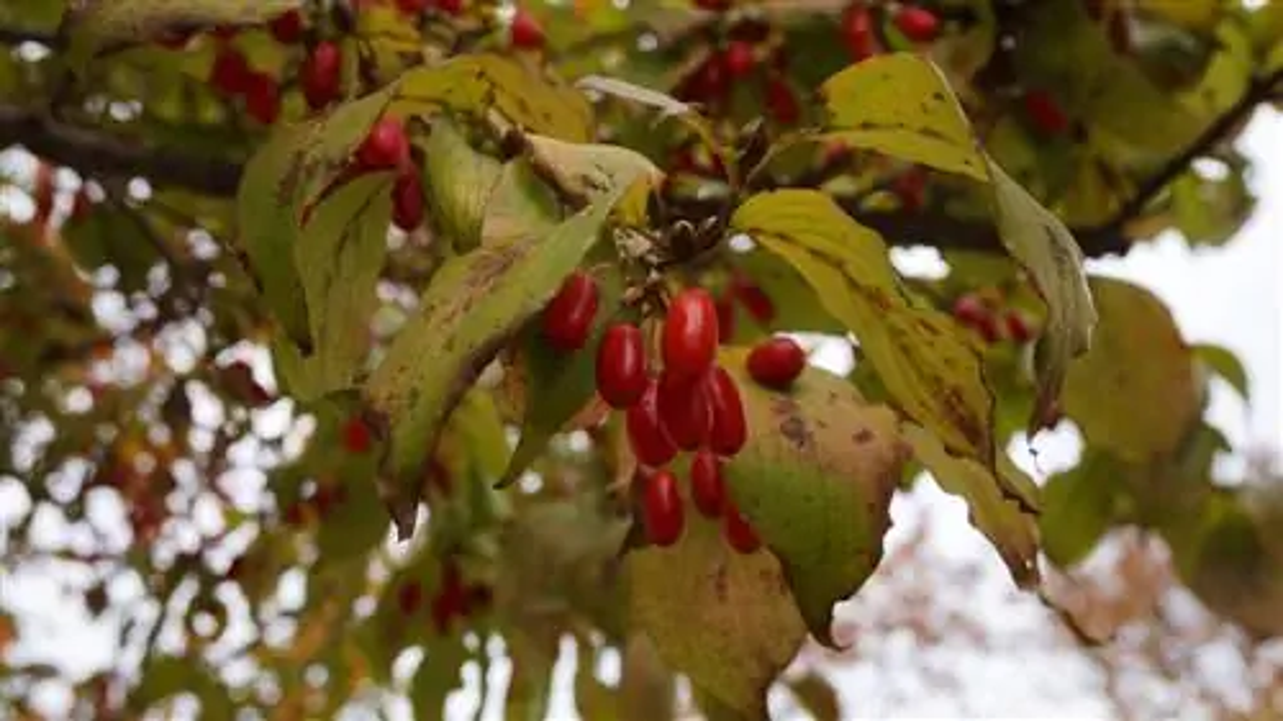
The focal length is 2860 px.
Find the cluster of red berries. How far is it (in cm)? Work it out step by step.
Position in the image: (673, 401)
Edge pixels: (583, 273), (755, 547)
Span in pixels = sqrt((755 - 583)**2 + (547 - 273)**2) = 324 px
Actual span ~ 5.5 cm
Depth = focal length * actual span / span in pixels = 2860 * 5.5 / 324 = 48.5 cm
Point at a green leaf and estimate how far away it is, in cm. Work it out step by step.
Position in the image: (463, 342)
Edge pixels: (386, 491), (604, 198)
Span in pixels = sqrt((604 - 386)**2 + (491 - 198)**2) = 365 px
Actual span ~ 5.6 cm
Depth = focal length * actual span / span in pixels = 2860 * 5.6 / 365 = 43.9 cm
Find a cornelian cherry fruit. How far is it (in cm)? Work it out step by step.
Position in the image: (691, 334)
Edge pixels: (683, 378), (699, 288)
Span in pixels = sqrt((699 - 683)**2 + (378 - 288)**2) = 91 px
Actual span ~ 1.5 cm
Depth = focal length * actual span / span in pixels = 2860 * 1.5 / 91 = 47.1 cm
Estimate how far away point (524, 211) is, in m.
0.484
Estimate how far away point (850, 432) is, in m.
0.490
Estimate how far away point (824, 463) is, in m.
0.478
